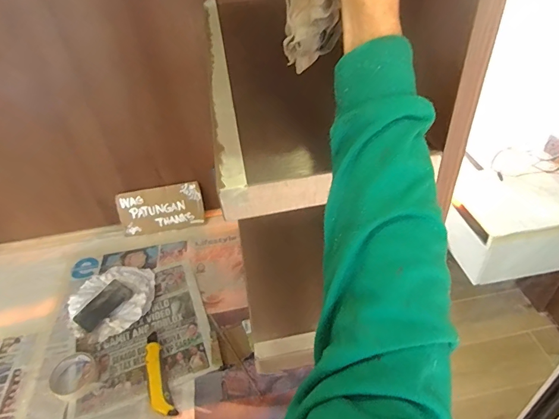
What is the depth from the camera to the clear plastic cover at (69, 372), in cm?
77.7
